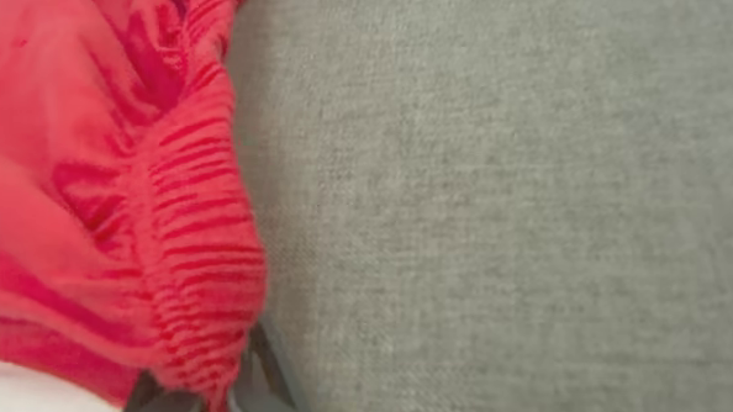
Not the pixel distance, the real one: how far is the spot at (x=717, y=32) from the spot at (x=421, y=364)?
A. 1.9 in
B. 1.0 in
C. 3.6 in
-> C. 3.6 in
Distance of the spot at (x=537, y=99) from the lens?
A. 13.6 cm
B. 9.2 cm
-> A. 13.6 cm
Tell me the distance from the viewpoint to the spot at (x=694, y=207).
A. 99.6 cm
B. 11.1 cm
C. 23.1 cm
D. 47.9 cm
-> B. 11.1 cm
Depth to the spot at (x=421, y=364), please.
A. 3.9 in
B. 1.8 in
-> A. 3.9 in
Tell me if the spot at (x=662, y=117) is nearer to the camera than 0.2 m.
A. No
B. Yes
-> B. Yes
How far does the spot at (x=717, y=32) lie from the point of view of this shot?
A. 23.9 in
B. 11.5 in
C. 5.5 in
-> C. 5.5 in
